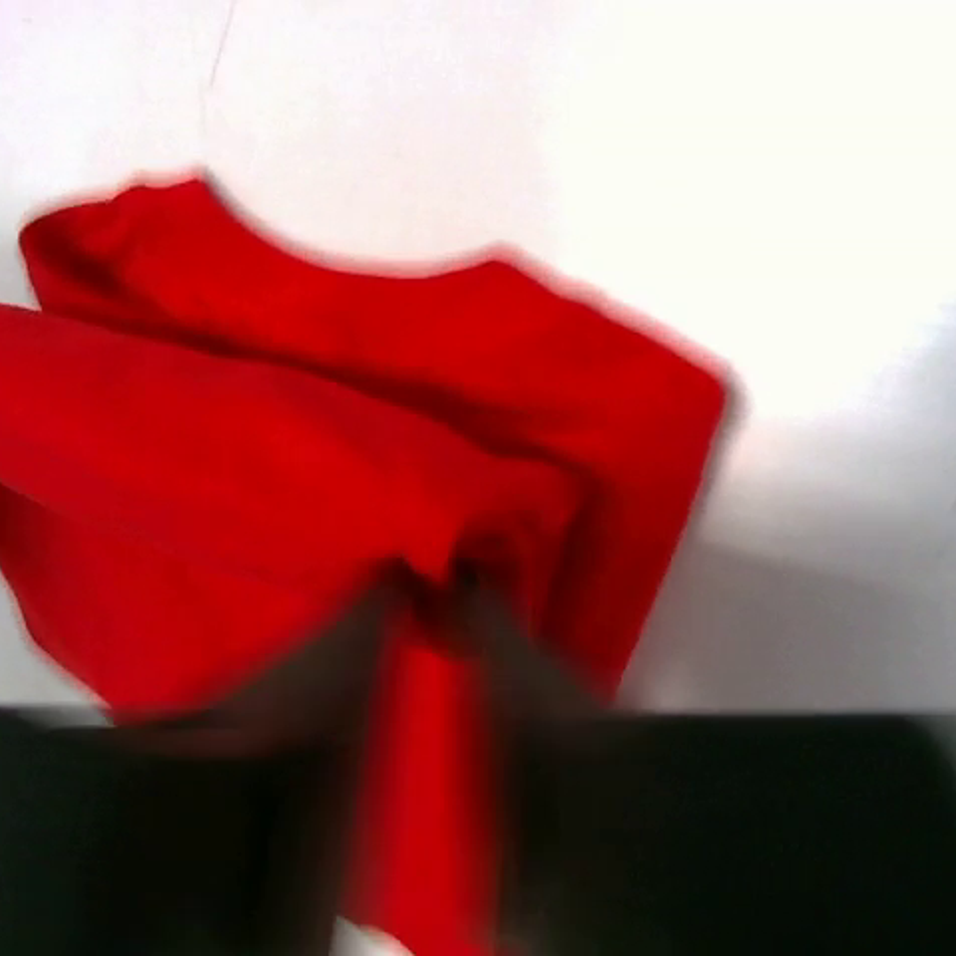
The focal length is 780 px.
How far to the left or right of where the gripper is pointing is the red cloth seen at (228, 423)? Left: 5.3 centimeters.
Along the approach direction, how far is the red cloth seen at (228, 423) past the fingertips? Approx. 5.3 centimeters.
